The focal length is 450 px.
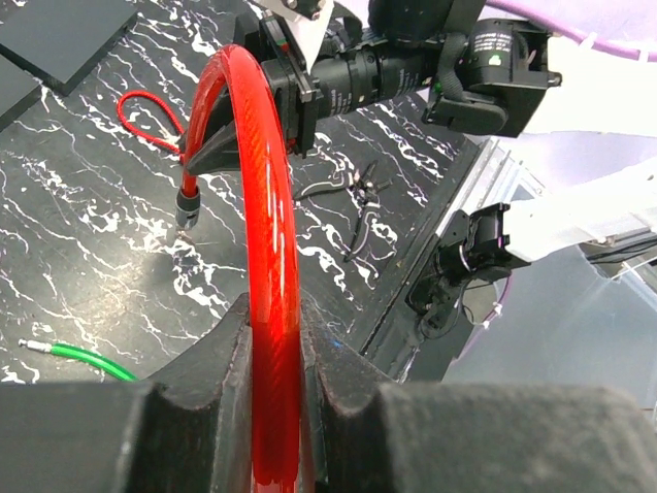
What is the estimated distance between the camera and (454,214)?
2.479 feet

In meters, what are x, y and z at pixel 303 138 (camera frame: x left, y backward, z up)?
(0.020, -0.342, 0.082)

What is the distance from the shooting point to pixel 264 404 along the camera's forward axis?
109 millimetres

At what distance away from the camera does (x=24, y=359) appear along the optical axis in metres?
0.426

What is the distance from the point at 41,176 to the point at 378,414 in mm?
568

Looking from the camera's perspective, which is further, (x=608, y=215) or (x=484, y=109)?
(x=608, y=215)

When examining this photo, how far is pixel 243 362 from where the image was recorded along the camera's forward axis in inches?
3.50

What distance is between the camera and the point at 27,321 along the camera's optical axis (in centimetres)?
43.7

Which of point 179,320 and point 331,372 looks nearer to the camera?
point 331,372

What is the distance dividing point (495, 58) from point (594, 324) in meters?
0.653

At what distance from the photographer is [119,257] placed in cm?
49.8

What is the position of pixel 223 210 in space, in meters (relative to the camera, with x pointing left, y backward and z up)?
(0.138, -0.575, 0.047)

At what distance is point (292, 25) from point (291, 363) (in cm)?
23.4

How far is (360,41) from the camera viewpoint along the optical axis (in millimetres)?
325

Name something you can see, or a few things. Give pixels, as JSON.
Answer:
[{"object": "red cable", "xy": [261, 185]}]

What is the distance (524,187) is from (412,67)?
589 mm

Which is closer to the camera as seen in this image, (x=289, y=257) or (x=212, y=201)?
(x=289, y=257)

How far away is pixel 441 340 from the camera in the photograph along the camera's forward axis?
66.6 centimetres
